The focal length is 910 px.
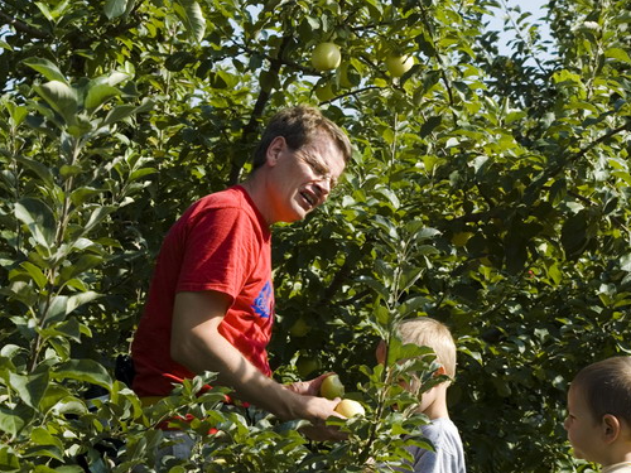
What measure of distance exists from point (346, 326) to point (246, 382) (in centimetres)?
139

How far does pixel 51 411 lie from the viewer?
1.55 m

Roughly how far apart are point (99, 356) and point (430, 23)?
5.47 ft

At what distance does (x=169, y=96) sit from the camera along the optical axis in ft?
13.5

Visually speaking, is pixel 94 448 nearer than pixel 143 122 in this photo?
Yes

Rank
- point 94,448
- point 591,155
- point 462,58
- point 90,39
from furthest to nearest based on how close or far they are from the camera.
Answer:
point 462,58 → point 90,39 → point 591,155 → point 94,448

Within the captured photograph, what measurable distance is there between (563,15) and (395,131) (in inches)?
130

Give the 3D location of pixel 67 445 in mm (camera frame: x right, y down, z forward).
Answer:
(-495, 418, 1806)

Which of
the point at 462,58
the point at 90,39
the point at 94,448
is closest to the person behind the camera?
the point at 94,448

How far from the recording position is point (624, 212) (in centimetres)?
327

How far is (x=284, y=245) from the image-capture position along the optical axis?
3352 millimetres

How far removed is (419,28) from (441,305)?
101 cm

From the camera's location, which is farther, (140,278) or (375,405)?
(140,278)

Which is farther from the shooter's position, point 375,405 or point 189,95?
point 189,95

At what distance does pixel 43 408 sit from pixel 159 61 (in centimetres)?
279

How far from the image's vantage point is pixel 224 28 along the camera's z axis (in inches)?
137

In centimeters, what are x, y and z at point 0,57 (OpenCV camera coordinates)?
(-122, -70, 353)

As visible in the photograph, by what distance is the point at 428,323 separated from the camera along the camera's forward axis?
2.61 metres

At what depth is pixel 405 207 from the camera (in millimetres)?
3507

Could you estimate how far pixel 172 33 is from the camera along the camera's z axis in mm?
4297

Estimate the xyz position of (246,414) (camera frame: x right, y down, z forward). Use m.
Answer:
(-0.17, 0.44, 2.23)

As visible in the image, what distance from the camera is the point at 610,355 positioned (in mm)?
3288

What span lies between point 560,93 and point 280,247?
4.56ft
